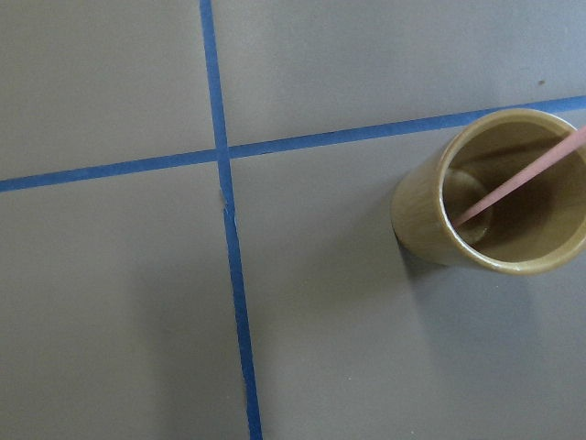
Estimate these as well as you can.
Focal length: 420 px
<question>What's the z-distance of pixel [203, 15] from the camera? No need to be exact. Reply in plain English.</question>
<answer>That's 358 mm.</answer>
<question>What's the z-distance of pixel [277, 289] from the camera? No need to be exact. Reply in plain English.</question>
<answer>That's 343 mm.</answer>
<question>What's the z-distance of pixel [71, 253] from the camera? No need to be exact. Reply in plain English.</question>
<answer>That's 354 mm.</answer>
